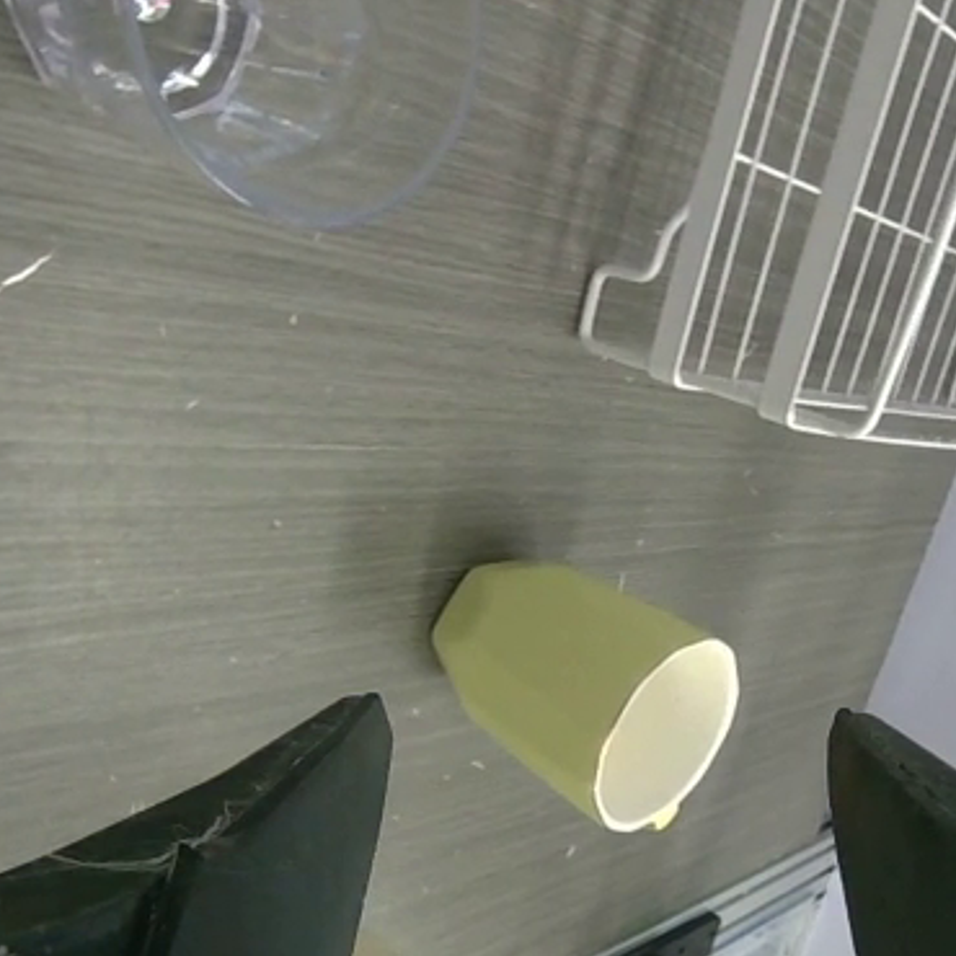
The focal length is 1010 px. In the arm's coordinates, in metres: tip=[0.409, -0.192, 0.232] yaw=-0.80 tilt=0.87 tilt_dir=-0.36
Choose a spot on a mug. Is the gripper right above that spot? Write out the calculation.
Mug: pixel (582, 722)
Going straight down, the gripper lands at: (30, 381)
Offset right in the image ≈ 0.118 m
Offset up in the image ≈ -0.131 m
Image right, in the arm's axes = (cos(yaw), sin(yaw)) = (cos(-0.80), sin(-0.80)) = (0.697, -0.717)
Image up, in the arm's axes = (-sin(yaw), cos(yaw)) = (0.717, 0.697)
Move = offset right × image right + offset up × image up = 0.118 × (0.697, -0.717) + (-0.131) × (0.717, 0.697) = (-0.012, -0.176) m
Target = tip + move = (0.409, -0.192) + (-0.012, -0.176) = (0.397, -0.368) m
Length of the move = √((-0.012)² + (-0.176)²) = 0.176 m
Lined up (within 0.02 m)? 0.176 ≥ 0.02, so no
